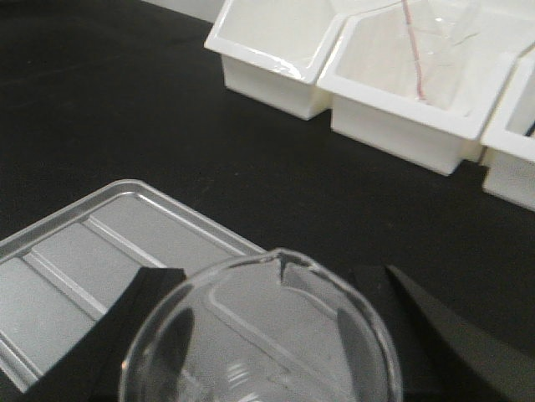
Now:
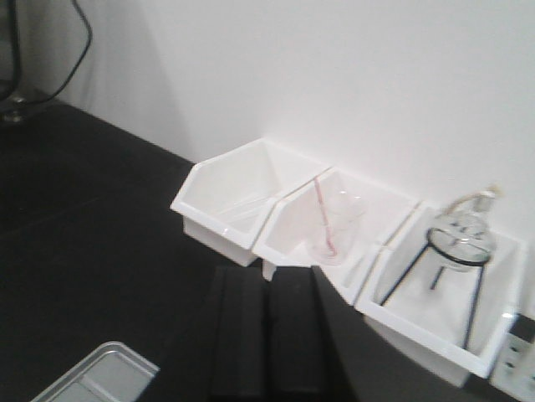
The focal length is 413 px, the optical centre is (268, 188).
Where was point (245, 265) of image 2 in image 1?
[307, 117]
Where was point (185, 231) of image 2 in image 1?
[226, 83]
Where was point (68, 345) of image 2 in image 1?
[71, 186]
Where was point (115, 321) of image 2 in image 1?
[135, 164]
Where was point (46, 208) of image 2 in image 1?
[58, 63]
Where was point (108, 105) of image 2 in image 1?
out of view
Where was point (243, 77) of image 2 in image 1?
out of view
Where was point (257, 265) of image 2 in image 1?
[322, 118]
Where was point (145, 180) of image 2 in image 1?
[178, 42]
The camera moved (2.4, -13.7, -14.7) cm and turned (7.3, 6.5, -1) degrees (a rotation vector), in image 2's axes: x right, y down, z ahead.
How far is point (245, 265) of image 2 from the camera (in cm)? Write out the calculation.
Match in image 1: (307, 117)
Lens distortion: small
Without the rotation = (307, 117) rotated by (-7.3, -6.5, 1) degrees = (261, 171)
Shift in y = 171 - 265 = -94 px
Pixels from centre = 171 - 188 = -17 px
Depth = (focal length * move down - pixels from centre * move ahead) / shift = (413 * (-13.7) - (-17) * (-14.7)) / (-94) = (-5658.1 - 249.9) / (-94) = -5908 / (-94) = 62.9 cm
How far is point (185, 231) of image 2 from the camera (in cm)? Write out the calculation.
Match in image 1: (226, 83)
Lens distortion: small
Without the rotation = (226, 83) rotated by (-7.3, -6.5, 1) degrees = (181, 135)
Shift in y = 135 - 231 = -96 px
Pixels from centre = 135 - 188 = -53 px
Depth = (focal length * move down - pixels from centre * move ahead) / shift = (413 * (-13.7) - (-53) * (-14.7)) / (-96) = (-5658.1 - 779.1) / (-96) = -6437.2 / (-96) = 67.1 cm
